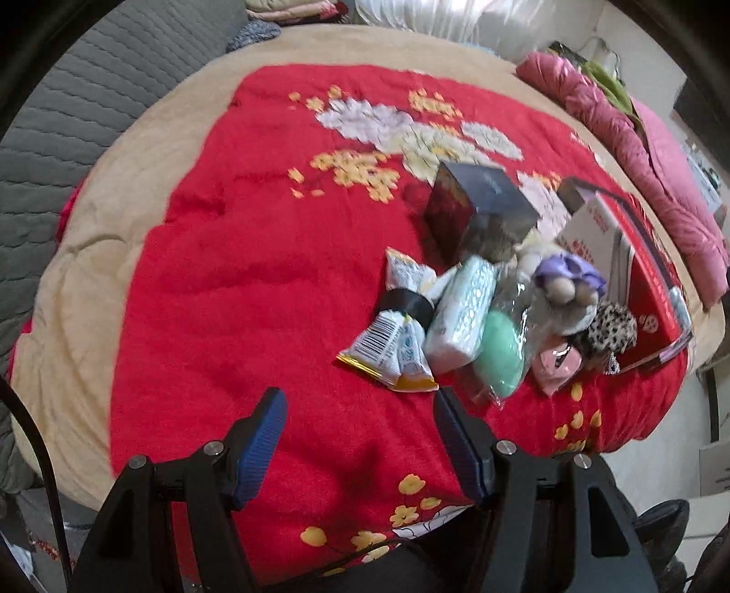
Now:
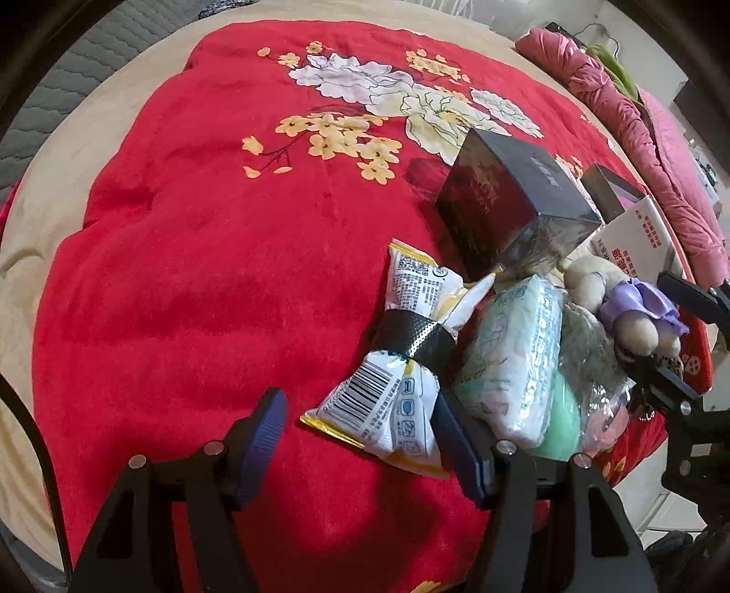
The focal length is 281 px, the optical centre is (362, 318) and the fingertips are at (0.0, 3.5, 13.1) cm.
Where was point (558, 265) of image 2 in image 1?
[512, 249]
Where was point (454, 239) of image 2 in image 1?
[434, 238]
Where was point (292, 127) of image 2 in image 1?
[322, 162]
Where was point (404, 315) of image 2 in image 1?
[400, 291]
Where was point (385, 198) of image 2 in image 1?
[387, 213]
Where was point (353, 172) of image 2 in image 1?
[365, 195]
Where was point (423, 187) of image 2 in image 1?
[414, 204]
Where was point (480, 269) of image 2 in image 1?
[450, 258]
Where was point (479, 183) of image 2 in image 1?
[447, 199]
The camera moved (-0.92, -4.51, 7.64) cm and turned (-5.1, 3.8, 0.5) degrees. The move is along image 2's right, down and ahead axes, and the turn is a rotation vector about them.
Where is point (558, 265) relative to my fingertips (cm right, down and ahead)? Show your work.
Same point in image 1: (512, 249)
Lens distortion: too large to triangulate
Depth ~ 16.4 cm
Right of the camera ~ 14.2 cm
Down from the camera ~ -3.8 cm
Offset = (right, down, depth) - fingertips = (14.2, -3.8, 16.4) - (0.0, 3.5, 13.1) = (14.2, -7.3, 3.3) cm
Between the fingers? no
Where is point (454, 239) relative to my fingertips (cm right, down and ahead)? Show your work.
Same point in image 1: (434, 238)
Lens distortion: small
With the camera's turn undone = (434, 238) rotated by (5.1, -3.8, -0.5) degrees = (415, 211)
Shift in x = 415 - 454 = -39 px
Pixels from centre = 415 - 362 = 53 px
Depth = (focal length * move right - pixels from centre * move ahead) / shift = (281 * (-0.92) - 53 * 7.64) / (-39) = (-258.52 - 404.92) / (-39) = -663.44 / (-39) = 17.0 cm
Right of the camera ~ 6.0 cm
Down from the camera ~ -5.1 cm
Offset = (right, down, depth) - fingertips = (6.0, -5.1, 17.0) - (0.0, 3.5, 13.1) = (6.0, -8.6, 3.9) cm
Between the fingers? no
